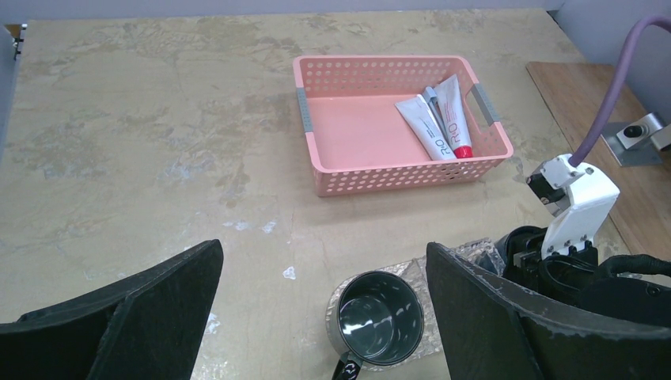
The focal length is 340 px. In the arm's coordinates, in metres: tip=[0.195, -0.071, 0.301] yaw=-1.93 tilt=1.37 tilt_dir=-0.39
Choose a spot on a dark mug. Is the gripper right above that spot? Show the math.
Dark mug: at (376, 328)
Spot straight below the gripper: (294, 337)
Gap right in the picture ~ 0.096 m
Gap up in the picture ~ 0.010 m
Picture right, in the arm's axes = (cos(yaw), sin(yaw)) = (cos(-1.93), sin(-1.93)) = (-0.352, -0.936)
Picture up, in the arm's axes = (-sin(yaw), cos(yaw)) = (0.936, -0.352)
Move = gap right * picture right + gap up * picture up = 0.096 * (-0.352, -0.936) + 0.010 * (0.936, -0.352) = (-0.024, -0.093) m
Goal = tip + move = (0.195, -0.071) + (-0.024, -0.093) = (0.171, -0.164) m
Length of the move = sqrt((-0.024)**2 + (-0.093)**2) = 0.096 m
Lined up (within 0.02 m)? 0.096 >= 0.02, so no
